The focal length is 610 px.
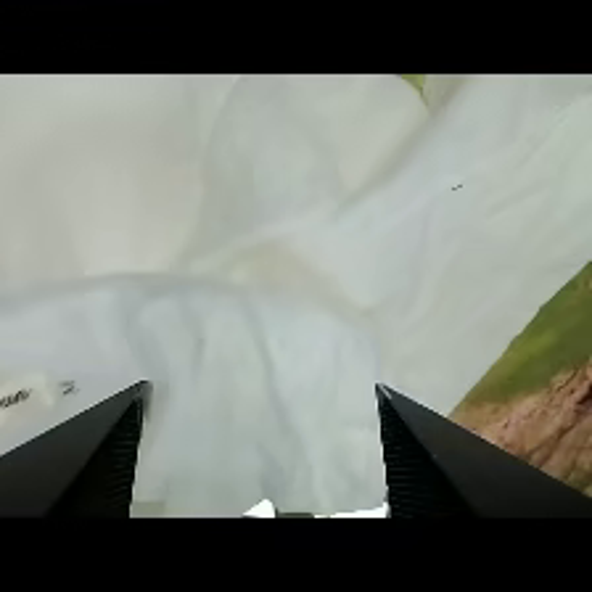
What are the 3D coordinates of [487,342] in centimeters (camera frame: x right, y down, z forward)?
(10.8, 0.7, 28.4)

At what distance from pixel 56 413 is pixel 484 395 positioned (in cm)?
20.6

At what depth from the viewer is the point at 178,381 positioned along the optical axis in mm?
286

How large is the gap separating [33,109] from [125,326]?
0.099 m

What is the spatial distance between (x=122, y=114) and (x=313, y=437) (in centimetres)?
17.1

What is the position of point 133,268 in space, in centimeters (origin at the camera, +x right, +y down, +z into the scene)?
(-5.5, -2.7, 27.1)

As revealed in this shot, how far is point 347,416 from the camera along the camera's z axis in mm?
294

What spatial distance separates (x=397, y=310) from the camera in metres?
0.280

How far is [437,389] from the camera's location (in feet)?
0.956

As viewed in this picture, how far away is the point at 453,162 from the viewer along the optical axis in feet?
0.857

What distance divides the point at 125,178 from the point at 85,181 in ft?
0.056

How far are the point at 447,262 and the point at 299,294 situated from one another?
6.8 cm

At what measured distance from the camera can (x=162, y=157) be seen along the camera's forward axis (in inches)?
10.15

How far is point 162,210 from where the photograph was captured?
0.264 meters

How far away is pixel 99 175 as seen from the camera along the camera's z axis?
0.260 meters

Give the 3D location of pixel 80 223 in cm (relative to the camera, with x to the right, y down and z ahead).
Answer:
(-7.7, -4.6, 26.5)

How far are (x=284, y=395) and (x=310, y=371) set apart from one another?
0.057 feet

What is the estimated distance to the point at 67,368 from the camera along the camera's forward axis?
0.284 metres
